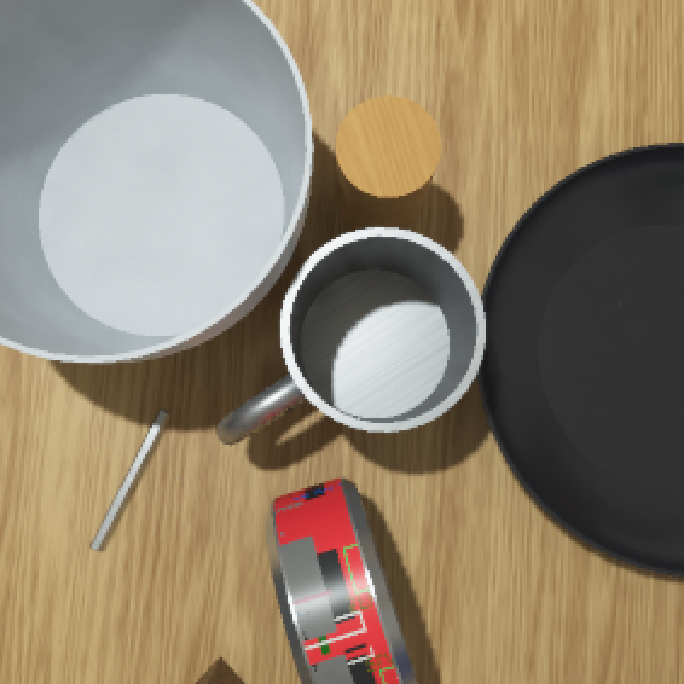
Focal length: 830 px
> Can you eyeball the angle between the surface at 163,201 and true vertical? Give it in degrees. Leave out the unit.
90
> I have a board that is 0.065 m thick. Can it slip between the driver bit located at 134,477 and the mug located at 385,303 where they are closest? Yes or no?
No.
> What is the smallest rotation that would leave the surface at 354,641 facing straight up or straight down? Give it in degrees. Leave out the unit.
4
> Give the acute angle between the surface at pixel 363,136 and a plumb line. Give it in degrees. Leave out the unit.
90
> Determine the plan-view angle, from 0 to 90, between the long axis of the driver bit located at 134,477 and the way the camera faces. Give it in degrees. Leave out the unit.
28
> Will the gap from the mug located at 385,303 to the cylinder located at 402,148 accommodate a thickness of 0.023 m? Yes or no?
No.
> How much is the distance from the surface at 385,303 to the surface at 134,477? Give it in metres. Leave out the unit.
0.129
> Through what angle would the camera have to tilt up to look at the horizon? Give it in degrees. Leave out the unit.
86
